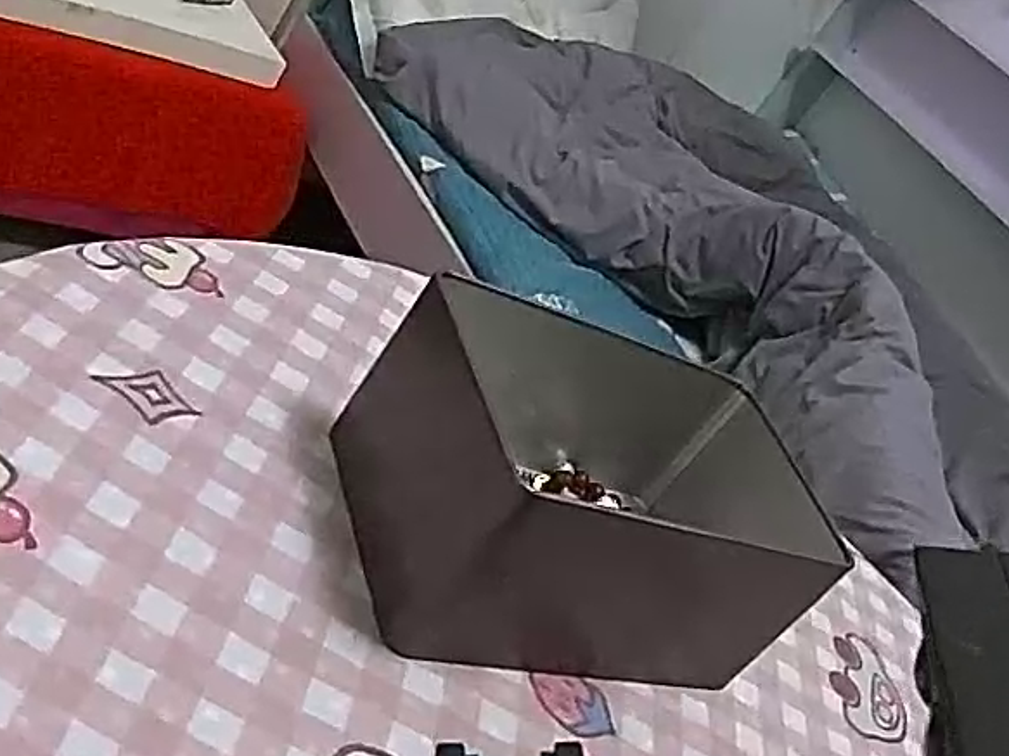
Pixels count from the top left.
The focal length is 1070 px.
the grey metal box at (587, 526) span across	0.162 m
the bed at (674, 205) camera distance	1.400 m
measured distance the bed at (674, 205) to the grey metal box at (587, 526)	1.220 m
